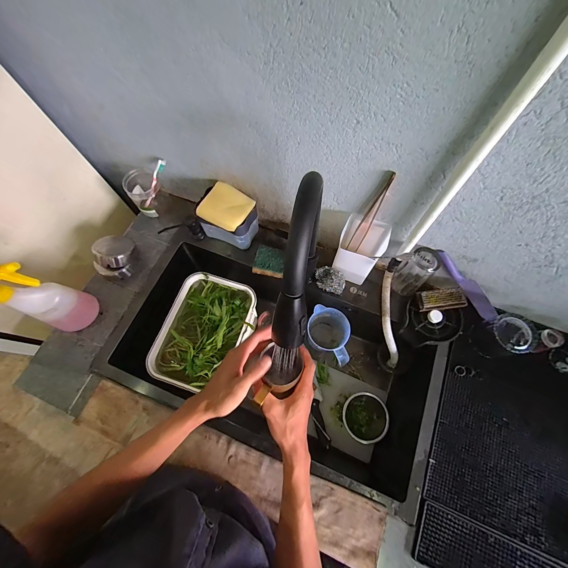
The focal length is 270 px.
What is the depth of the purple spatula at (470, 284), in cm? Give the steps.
Endpoints: (439, 249), (493, 322)
True size ≈ 20.3 cm
Size in the image = √((493 − 439)² + (322 − 249)²) = 91 px
Distance from the camera = focal length × true size / size in the image = 270 × 20.3 / 91 = 60.2 cm
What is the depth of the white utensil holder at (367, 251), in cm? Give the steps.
Endpoints: (375, 219), (353, 283)
True size ≈ 15.5 cm
Size in the image = √((375 − 353)² + (283 − 219)²) = 68 px
Distance from the camera = focal length × true size / size in the image = 270 × 15.5 / 68 = 61.5 cm
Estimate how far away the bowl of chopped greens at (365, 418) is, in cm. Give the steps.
Endpoints: (365, 392), (365, 445)
True size ≈ 14.2 cm
Size in the image = 445 − 392 = 53 px
Distance from the camera = focal length × true size / size in the image = 270 × 14.2 / 53 = 72.3 cm
